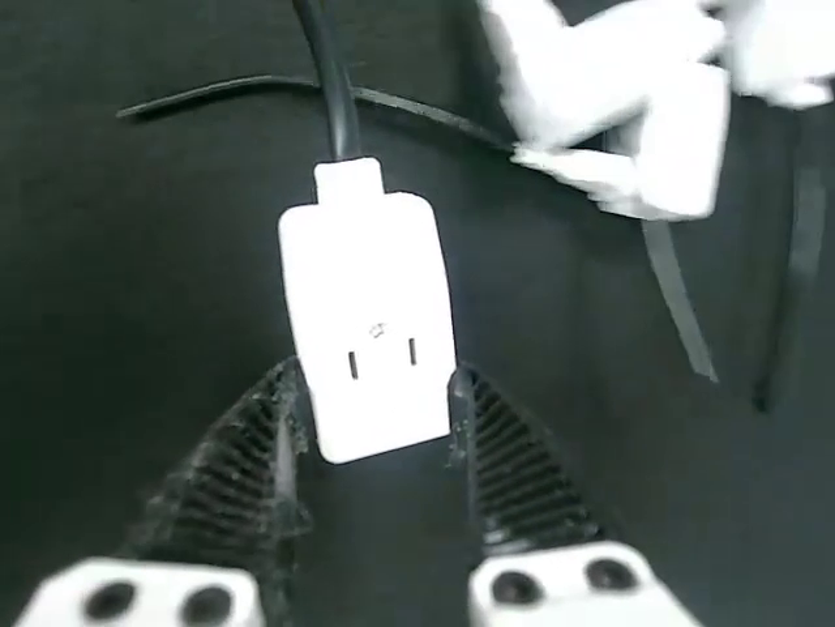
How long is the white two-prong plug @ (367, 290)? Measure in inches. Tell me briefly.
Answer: About 2.4 inches.
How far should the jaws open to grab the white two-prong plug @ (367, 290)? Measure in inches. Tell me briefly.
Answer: 1.3 inches, roughly.
